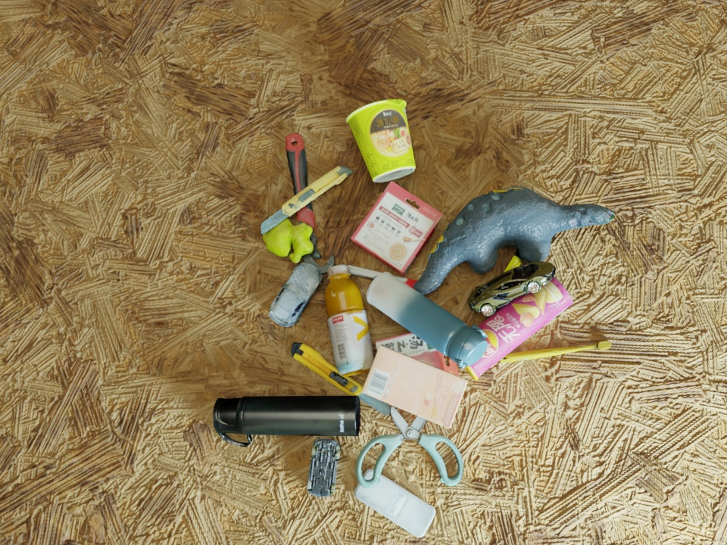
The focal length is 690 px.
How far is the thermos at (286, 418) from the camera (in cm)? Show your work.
Opposite edges: (212, 423), (360, 418)
Actual size across the view ≈ 25.1 cm
Size in the image = sqrt((360 - 212)^2 + (423 - 418)^2) = 148 px
Distance from the camera = focal length * actual size / size in the image = 690 * 25.1 / 148 = 117.0 cm
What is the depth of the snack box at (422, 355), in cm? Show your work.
Opposite edges: (375, 342), (459, 372)
Actual size across the view ≈ 15.2 cm
Size in the image = sqrt((459 - 375)^2 + (372 - 342)^2) = 89 px
Distance from the camera = focal length * actual size / size in the image = 690 * 15.2 / 89 = 117.8 cm
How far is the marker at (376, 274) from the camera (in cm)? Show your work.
Opposite edges: (348, 269), (414, 284)
Actual size across the view ≈ 12.0 cm
Size in the image = sqrt((414 - 348)^2 + (284 - 269)^2) = 68 px
Distance from the camera = focal length * actual size / size in the image = 690 * 12.0 / 68 = 121.8 cm
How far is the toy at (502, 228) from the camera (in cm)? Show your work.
Opposite edges: (422, 274), (615, 217)
Actual size across the view ≈ 34.3 cm
Size in the image = sqrt((615 - 422)^2 + (274 - 217)^2) = 201 px
Distance from the camera = focal length * actual size / size in the image = 690 * 34.3 / 201 = 117.7 cm
